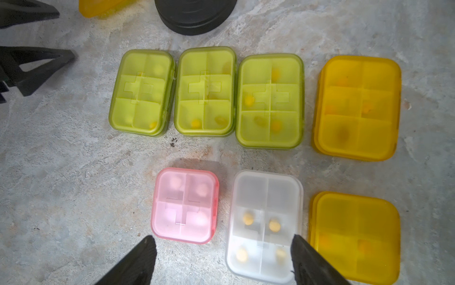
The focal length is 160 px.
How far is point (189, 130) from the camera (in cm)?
18.2
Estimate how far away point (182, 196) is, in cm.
17.1
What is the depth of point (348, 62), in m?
0.17
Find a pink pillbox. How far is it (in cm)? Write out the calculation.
Position in the image: (184, 205)
Opposite edges: (153, 201), (217, 209)
Span in the image = sqrt((217 - 153)**2 + (209 - 201)**2) = 64 px
Real span ~ 7.0 cm
Depth = focal length * real span / span in the image = 160 * 7.0 / 64 = 17.5 cm
